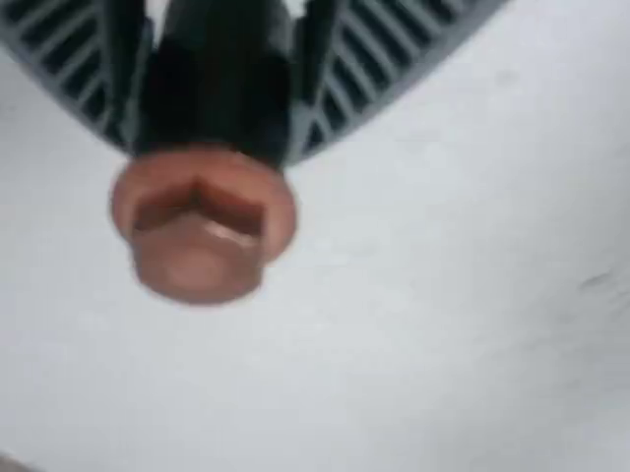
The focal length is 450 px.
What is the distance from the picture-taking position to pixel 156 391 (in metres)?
0.24

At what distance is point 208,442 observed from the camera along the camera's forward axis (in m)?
0.22

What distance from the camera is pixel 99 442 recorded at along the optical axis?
0.22 m

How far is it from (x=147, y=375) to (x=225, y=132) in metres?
0.19

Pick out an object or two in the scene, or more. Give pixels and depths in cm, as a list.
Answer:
- dark sleeve [217, 79]: 11.0 cm

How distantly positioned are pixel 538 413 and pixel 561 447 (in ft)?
0.05

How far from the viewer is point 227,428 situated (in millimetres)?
222

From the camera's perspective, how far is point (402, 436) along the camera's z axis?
212mm

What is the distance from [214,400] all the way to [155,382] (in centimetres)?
3.6

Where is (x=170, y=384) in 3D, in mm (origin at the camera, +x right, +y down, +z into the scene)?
(-74, 83, 238)

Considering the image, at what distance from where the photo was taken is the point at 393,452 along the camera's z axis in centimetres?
20.8

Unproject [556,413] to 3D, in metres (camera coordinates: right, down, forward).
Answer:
(0.116, 0.087, 0.211)

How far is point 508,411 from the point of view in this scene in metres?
0.21

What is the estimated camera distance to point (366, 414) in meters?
0.22

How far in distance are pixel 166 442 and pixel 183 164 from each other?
0.18m

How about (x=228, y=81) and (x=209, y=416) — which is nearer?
(x=228, y=81)
